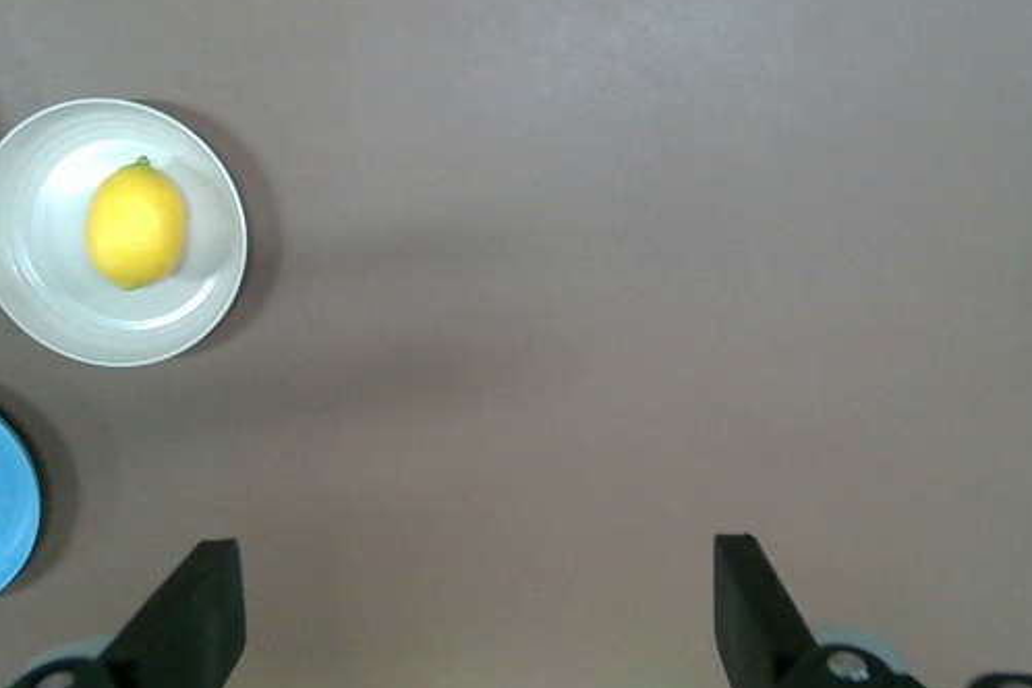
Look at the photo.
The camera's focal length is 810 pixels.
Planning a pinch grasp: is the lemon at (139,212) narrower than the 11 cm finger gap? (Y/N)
Y
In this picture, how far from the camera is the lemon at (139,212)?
It's about 54.0 cm away.
